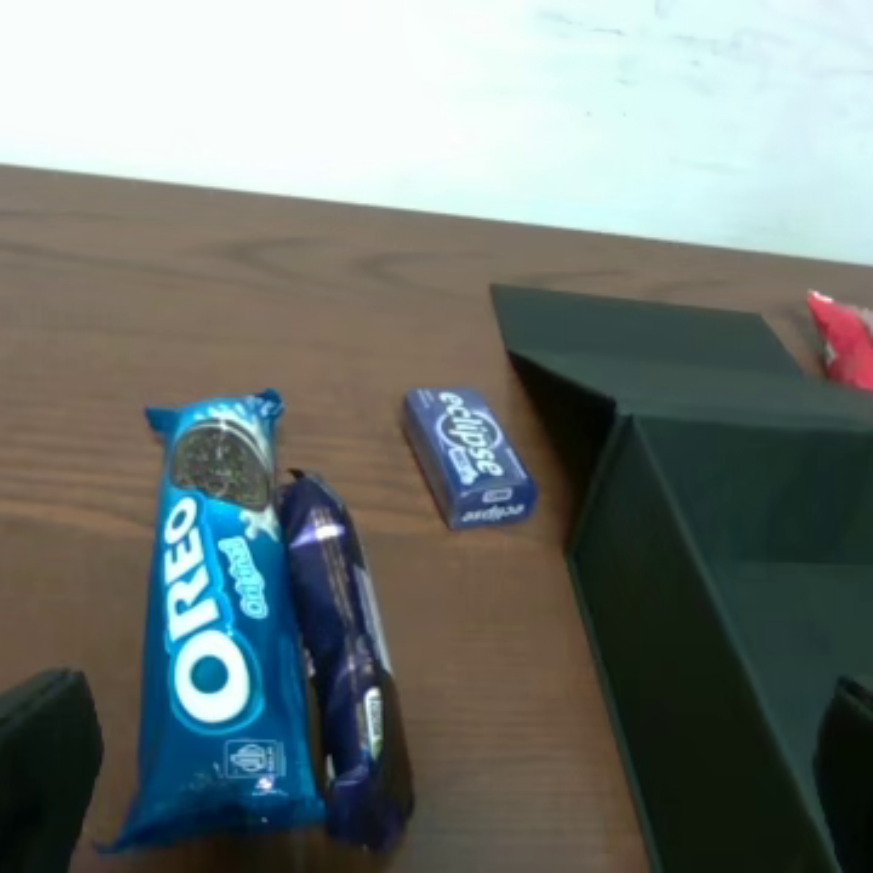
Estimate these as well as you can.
If this photo were flipped left to right, would the small blue packet @ (x=229, y=779) appear to the right or left of the dark blue packet @ (x=367, y=789)? Right.
Which direction, right or left as seen by the camera, moves the small blue packet @ (x=229, y=779) horizontally farther from the dark blue packet @ (x=367, y=789)? Left.
